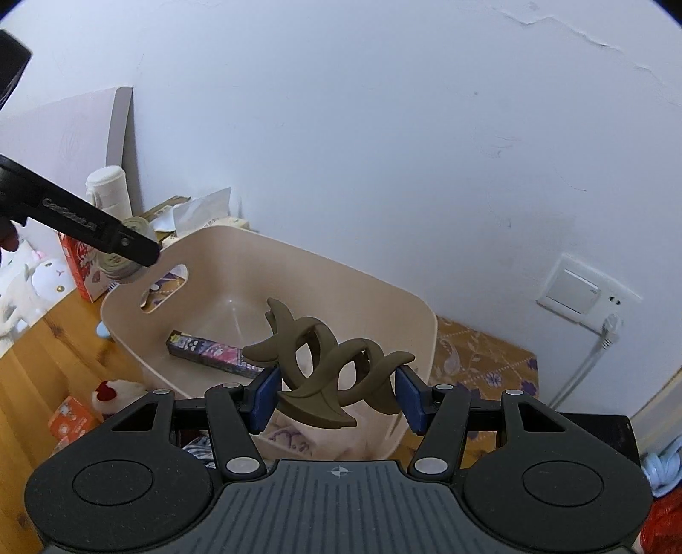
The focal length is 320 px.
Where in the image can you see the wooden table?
(39,361)

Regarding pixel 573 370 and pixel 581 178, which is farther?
pixel 573 370

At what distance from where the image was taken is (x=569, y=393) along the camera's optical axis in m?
0.43

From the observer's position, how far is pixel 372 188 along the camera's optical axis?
0.40 metres

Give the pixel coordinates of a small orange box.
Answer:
[70,419]

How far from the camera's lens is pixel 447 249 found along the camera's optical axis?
0.41m

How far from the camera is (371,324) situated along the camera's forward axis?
35.7 cm

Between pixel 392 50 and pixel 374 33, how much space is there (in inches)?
1.26

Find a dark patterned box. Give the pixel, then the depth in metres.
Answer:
(213, 351), 0.334 metres

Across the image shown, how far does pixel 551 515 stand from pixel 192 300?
1.342 feet

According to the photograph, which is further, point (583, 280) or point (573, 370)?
point (573, 370)

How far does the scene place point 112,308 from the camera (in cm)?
24.9

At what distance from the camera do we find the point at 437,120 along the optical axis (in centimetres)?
32.1

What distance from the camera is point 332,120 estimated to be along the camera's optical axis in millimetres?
365

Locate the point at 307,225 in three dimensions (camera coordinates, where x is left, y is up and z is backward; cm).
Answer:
(5.3, 11.2, -47.2)

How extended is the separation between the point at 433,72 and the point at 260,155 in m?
0.27

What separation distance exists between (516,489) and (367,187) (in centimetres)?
40.5

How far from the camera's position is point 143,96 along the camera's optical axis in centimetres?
41.9

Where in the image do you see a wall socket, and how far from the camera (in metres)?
[588, 293], 0.352 metres

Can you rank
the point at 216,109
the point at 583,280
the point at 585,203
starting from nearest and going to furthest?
the point at 585,203, the point at 583,280, the point at 216,109

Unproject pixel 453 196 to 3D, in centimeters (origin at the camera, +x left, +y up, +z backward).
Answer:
(-14.1, 13.0, -37.0)
